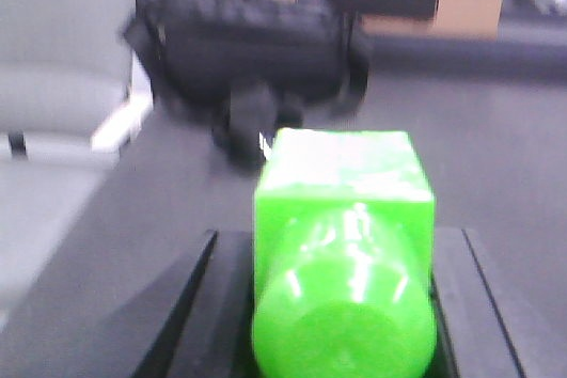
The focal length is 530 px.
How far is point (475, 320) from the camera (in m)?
0.082
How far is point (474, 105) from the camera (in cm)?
82.3
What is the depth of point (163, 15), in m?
0.731
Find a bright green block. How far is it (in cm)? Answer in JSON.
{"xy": [345, 200], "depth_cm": 8.9}
